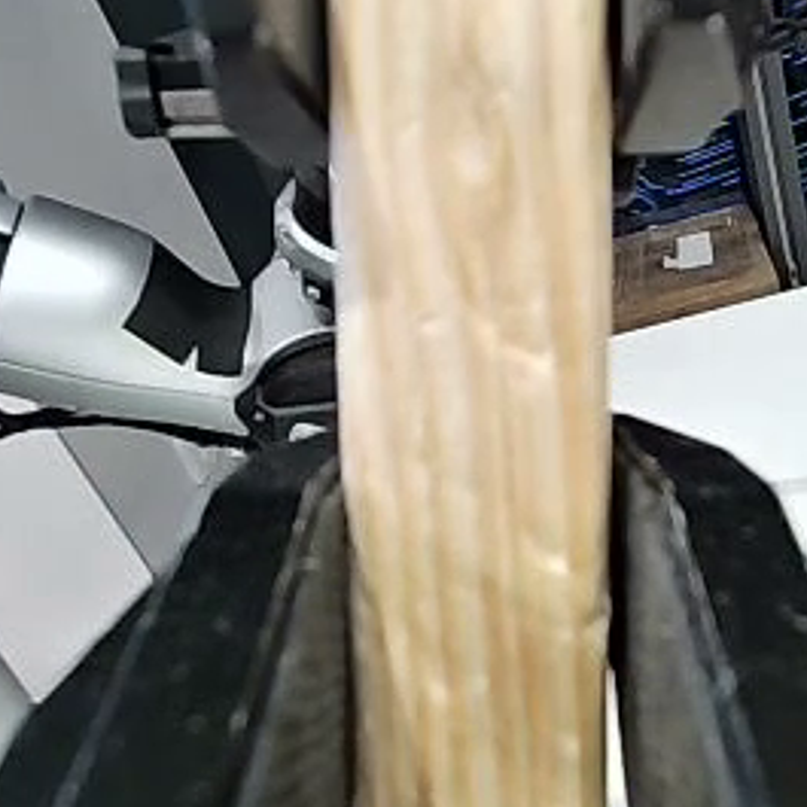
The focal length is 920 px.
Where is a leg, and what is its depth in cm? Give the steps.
Pixel: (458, 360)
Opposite edges: (340, 331), (611, 325)
Size in the image = sqrt((611 - 340)^2 + (331 - 325)^2) = 271 px
Real size: about 2.2 cm
Depth = focal length * real size / size in the image = 920 * 2.2 / 271 = 7.5 cm
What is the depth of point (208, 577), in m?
0.066
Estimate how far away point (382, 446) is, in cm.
7.6
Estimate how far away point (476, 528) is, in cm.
7.6
